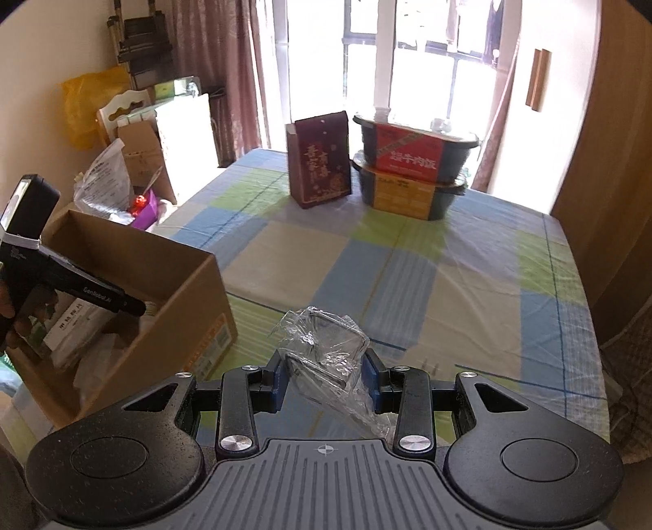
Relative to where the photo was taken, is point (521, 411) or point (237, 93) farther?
point (237, 93)

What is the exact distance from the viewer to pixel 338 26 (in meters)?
1.283

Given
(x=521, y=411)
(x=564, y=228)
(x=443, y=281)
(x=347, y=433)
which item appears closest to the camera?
(x=521, y=411)

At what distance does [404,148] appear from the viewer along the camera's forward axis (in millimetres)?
420

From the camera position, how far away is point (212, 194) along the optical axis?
59.1cm

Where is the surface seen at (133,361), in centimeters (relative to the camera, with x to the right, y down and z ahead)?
(-14.8, 6.1, 19.6)

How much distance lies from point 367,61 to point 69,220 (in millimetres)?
1661

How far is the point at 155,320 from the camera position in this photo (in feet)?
0.703

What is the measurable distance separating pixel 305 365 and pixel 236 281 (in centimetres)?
32.9

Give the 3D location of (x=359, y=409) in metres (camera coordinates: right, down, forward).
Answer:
(0.014, 0.051, 0.115)

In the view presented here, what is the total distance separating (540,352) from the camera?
33.3 centimetres

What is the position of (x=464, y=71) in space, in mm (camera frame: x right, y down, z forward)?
(751, -1141, 1226)

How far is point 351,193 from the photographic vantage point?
58.1 cm

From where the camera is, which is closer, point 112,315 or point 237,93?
point 112,315

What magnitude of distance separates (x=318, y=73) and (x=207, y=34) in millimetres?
733

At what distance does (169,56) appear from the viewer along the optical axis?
54.05 inches

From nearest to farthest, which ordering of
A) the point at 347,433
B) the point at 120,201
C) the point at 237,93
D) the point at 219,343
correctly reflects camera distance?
the point at 347,433 → the point at 219,343 → the point at 120,201 → the point at 237,93

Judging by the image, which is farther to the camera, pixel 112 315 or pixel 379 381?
pixel 112 315

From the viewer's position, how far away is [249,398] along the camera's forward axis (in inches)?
3.06

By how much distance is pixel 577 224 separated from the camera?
54.6cm

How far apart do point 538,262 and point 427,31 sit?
1.511m

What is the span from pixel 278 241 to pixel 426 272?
237 mm

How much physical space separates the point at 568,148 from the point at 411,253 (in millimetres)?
489
